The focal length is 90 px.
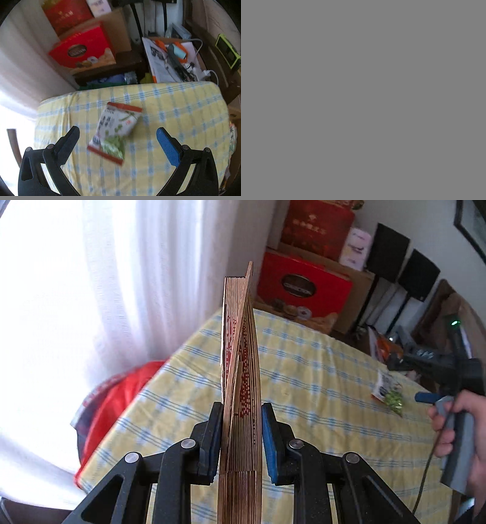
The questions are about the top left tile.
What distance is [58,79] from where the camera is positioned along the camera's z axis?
41.1cm

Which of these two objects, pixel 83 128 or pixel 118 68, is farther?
pixel 118 68

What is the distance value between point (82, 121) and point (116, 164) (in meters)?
0.114

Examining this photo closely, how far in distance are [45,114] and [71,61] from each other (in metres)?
0.327

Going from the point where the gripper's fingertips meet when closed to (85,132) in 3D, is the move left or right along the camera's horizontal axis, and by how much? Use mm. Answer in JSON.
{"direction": "left", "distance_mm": 70}

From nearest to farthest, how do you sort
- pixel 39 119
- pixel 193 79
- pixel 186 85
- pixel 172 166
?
pixel 172 166
pixel 186 85
pixel 39 119
pixel 193 79

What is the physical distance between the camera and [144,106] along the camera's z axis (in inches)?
6.48

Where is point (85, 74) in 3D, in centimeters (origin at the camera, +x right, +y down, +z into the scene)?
(-19.7, -15.1, 51.2)

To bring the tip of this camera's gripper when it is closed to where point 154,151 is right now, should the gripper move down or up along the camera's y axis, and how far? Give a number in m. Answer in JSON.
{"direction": "down", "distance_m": 0.049}

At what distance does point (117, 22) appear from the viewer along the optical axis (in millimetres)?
329

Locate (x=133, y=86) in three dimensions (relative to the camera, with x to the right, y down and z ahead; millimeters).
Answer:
(31, -28, 188)

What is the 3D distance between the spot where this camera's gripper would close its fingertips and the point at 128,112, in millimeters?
42

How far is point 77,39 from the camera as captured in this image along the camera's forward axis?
12.54 inches

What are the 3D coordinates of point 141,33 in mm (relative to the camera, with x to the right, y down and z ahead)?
(169, -489, 540)

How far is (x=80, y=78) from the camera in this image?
529mm

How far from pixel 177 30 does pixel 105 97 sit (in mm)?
793

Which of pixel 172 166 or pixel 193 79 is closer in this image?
pixel 172 166

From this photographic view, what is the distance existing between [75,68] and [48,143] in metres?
0.435

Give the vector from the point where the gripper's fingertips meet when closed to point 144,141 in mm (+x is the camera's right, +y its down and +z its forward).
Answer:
(43, 33, 11)

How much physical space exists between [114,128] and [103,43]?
372 millimetres

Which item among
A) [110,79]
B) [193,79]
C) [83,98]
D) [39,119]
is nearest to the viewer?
[83,98]

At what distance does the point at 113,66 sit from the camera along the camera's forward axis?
18.92 inches

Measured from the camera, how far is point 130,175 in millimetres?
120

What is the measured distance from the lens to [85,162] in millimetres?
149

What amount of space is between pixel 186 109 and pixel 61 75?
0.577 meters

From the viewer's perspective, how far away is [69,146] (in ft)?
0.237

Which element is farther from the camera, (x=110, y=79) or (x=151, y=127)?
(x=110, y=79)
